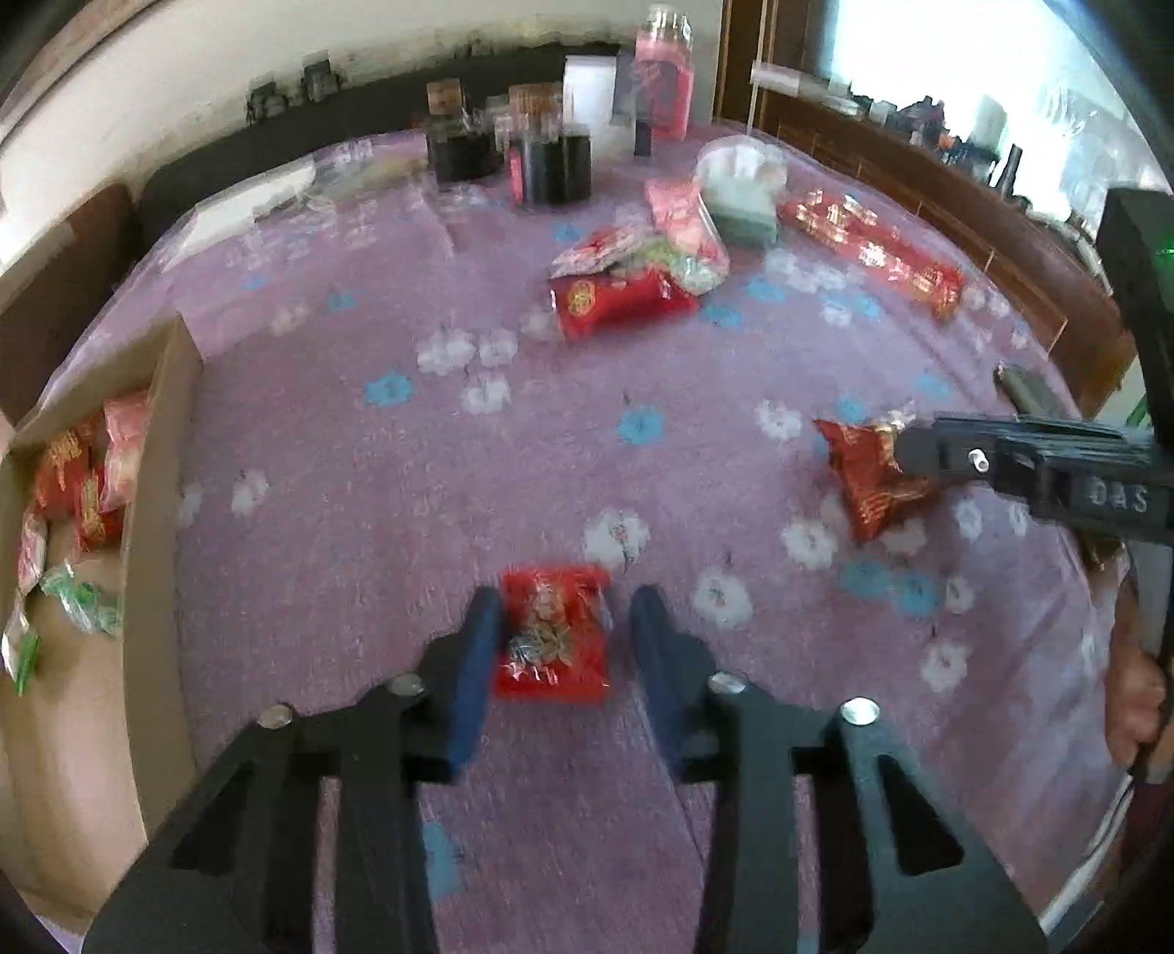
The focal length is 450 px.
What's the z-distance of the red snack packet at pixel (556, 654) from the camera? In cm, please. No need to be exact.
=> The camera is 11 cm from the red snack packet at pixel (556, 654).
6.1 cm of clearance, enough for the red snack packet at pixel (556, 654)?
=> Yes
